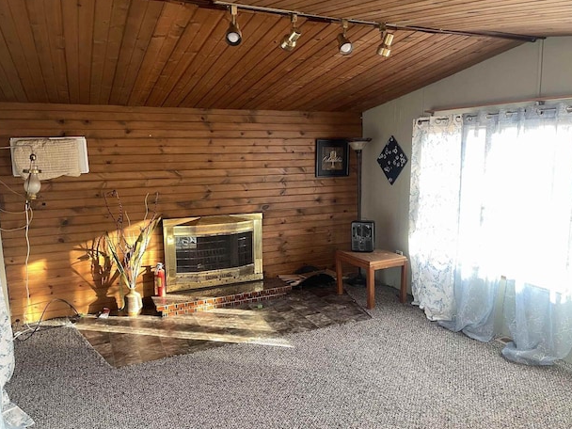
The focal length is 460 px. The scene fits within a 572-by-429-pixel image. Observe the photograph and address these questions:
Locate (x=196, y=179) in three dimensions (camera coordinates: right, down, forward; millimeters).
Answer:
(-949, -373, 4880)

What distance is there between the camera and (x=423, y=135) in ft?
14.6

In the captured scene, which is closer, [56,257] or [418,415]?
[418,415]

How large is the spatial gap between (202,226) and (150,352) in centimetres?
152

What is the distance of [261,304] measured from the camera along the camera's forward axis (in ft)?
15.7

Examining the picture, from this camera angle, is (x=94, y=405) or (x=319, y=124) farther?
(x=319, y=124)

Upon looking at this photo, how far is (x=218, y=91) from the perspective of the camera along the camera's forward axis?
4.26 m

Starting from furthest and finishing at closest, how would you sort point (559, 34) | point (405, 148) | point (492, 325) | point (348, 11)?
point (405, 148), point (492, 325), point (559, 34), point (348, 11)

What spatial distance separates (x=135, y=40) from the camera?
2890mm

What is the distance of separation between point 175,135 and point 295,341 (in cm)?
239

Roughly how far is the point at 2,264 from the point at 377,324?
132 inches

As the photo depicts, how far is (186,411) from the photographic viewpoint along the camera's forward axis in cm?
288

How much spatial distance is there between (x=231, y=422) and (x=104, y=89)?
2817 mm

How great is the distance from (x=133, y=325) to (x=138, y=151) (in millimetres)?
1669

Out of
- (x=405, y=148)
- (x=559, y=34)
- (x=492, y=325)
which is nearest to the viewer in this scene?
(x=559, y=34)

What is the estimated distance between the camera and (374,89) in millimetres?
4658

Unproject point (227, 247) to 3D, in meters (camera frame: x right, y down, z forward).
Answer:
(-0.64, 0.36, 5.04)

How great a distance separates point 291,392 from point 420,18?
2536 millimetres

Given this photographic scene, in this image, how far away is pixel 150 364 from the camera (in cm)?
349

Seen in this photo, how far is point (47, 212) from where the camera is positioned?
429 centimetres

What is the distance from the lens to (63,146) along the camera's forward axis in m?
4.12

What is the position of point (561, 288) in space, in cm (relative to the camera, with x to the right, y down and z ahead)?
(202, 54, 337)

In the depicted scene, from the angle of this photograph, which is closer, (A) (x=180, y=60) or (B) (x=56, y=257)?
(A) (x=180, y=60)
